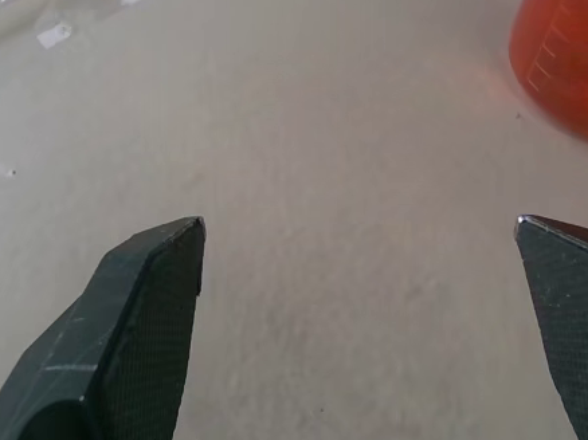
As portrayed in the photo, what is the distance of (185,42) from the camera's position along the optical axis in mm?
208

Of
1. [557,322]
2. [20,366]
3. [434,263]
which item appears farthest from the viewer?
[434,263]

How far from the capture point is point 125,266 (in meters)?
0.076

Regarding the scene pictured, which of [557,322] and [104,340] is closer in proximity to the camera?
[104,340]

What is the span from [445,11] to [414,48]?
28 mm

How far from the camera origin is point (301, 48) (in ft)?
0.671

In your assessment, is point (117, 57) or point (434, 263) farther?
point (117, 57)

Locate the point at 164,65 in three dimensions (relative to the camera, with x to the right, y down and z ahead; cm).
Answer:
(-4.9, -5.9, 20.1)

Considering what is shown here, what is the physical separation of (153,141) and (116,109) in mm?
22

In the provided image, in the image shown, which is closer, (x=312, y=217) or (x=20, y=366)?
(x=20, y=366)

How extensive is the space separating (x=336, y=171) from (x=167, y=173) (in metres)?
0.055

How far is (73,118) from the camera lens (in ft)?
0.615

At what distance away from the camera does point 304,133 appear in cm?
18.2

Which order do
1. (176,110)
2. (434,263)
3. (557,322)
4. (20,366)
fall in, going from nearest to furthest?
(20,366) → (557,322) → (434,263) → (176,110)

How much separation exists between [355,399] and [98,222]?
0.093 m

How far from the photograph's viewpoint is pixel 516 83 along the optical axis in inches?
7.58

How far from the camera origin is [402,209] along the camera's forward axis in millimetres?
164

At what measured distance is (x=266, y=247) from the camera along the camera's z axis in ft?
0.520

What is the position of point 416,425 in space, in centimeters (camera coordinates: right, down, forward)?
(3.0, 5.1, 13.1)

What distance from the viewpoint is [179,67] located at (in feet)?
0.657

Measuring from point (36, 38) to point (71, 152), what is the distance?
6.5 cm

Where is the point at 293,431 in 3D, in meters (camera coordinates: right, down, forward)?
(0.000, 0.052, 0.131)

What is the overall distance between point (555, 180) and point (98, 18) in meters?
0.186
